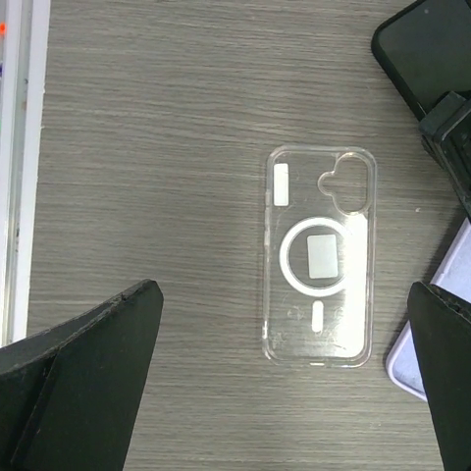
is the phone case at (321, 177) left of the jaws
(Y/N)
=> N.
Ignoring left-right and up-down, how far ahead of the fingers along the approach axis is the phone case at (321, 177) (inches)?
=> 5.6 inches.
